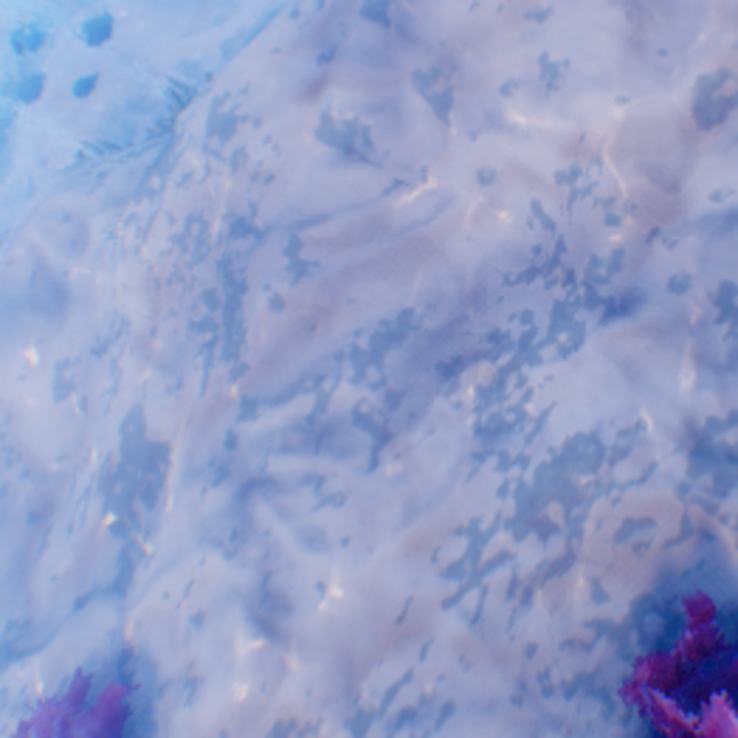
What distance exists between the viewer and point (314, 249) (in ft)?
25.3

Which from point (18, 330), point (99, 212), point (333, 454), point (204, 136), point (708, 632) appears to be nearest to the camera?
point (708, 632)

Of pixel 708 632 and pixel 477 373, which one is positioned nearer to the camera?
pixel 708 632

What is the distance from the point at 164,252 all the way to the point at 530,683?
5531mm

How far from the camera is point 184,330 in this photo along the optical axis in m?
8.68

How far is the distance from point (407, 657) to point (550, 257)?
2931 millimetres

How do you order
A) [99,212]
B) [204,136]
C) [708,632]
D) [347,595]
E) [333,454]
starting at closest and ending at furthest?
[708,632] → [347,595] → [333,454] → [204,136] → [99,212]

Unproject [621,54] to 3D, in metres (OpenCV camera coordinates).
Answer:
(1.89, -2.37, 6.32)

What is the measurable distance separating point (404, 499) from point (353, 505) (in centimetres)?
44

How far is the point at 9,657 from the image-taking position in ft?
32.4

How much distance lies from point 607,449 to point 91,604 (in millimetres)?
5386

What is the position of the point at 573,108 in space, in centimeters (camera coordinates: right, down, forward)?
(156, -200, 654)

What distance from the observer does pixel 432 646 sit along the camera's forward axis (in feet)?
19.4

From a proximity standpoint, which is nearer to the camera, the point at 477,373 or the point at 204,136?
the point at 477,373

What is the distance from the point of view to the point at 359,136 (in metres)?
7.66

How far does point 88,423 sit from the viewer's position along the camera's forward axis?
10274 millimetres

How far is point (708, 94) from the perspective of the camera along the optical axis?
5939 millimetres

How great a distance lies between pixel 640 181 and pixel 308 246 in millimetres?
2889

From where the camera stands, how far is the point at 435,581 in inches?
241

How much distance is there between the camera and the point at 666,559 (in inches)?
196

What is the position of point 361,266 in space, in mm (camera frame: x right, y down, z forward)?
(-9, -869, 7450)

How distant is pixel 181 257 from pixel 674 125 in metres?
4.79

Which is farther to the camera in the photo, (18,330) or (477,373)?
(18,330)
